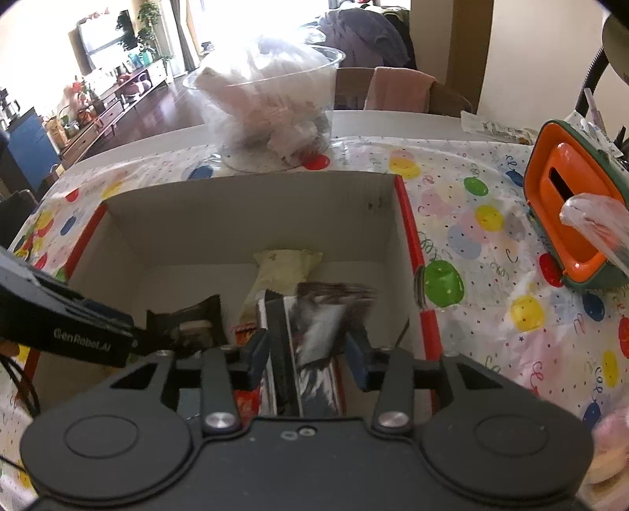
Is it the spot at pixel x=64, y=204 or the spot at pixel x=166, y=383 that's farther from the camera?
The spot at pixel x=64, y=204

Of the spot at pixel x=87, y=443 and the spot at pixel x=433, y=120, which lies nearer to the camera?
The spot at pixel x=87, y=443

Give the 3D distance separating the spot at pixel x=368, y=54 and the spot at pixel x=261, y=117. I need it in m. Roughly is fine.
1.53 m

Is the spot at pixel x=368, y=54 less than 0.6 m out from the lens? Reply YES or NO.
NO

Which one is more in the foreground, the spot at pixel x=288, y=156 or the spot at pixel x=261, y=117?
The spot at pixel x=261, y=117

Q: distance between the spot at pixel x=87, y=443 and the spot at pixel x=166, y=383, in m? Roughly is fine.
0.03 m

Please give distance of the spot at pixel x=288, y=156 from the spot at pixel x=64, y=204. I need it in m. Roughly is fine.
0.49 m

